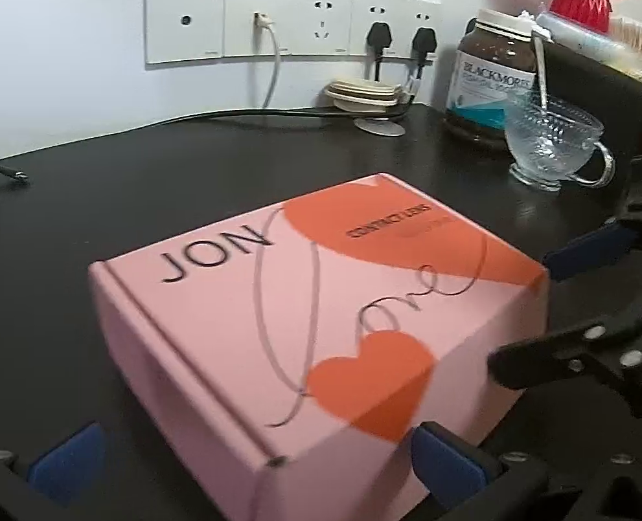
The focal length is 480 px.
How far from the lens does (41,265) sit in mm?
263

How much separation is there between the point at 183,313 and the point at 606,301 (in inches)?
12.33

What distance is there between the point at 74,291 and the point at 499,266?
22.5 centimetres

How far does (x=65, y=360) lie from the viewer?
0.21m

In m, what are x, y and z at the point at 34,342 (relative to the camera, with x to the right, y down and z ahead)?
(-0.145, 0.040, 0.212)

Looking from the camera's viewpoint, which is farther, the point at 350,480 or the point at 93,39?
the point at 93,39

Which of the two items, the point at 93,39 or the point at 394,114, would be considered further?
the point at 394,114

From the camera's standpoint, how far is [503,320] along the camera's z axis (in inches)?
7.38

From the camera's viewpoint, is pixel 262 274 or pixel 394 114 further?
pixel 394 114

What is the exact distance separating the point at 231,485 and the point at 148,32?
0.46 m

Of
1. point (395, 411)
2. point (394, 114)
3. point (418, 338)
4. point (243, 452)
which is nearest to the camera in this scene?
point (243, 452)

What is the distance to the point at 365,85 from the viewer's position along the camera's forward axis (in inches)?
22.60

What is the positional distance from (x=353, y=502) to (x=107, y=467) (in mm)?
100

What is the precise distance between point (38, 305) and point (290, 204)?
0.492 feet

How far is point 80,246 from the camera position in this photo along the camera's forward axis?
28.6 cm

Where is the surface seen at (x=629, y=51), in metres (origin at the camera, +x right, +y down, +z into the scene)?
(0.405, -0.276, 0.487)

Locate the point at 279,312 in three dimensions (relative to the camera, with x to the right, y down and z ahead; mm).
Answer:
(-14, 18, 166)

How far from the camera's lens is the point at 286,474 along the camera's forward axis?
11.3cm

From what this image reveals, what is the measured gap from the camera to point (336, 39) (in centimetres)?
56.3

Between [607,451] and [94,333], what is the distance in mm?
275

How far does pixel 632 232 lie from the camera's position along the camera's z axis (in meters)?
0.22

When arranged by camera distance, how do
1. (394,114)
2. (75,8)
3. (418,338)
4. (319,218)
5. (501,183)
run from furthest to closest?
(394,114) → (501,183) → (75,8) → (319,218) → (418,338)

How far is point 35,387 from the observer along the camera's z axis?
7.45 inches
